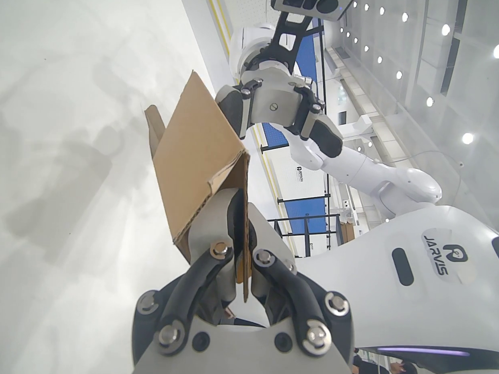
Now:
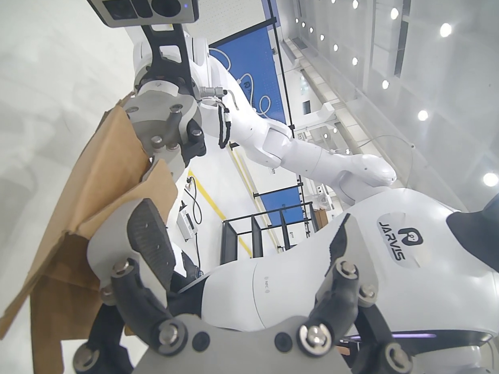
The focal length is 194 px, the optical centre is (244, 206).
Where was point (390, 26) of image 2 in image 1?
[440, 42]
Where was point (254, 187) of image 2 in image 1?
[279, 192]
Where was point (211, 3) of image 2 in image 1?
[260, 8]
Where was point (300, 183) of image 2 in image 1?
[327, 195]
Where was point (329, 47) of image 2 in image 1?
[373, 58]
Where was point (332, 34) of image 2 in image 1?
[377, 46]
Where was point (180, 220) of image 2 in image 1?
hidden
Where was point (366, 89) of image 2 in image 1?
[408, 105]
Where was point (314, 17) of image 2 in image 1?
[360, 28]
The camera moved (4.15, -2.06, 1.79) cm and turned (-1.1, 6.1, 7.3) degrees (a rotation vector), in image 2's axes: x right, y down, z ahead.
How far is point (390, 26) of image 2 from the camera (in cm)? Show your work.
Same point in image 1: (440, 42)
Lens distortion: too large to triangulate
Depth by eye ≈ 338.7 cm
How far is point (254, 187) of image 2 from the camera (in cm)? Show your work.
Same point in image 1: (279, 192)
Lens distortion: small
With the camera's turn undone = (279, 192) rotated by (1.1, -6.1, -7.3) degrees = (256, 185)
Shift in x = 256 - 254 = 2 px, too small to triangulate
Depth by eye ≈ 390.6 cm
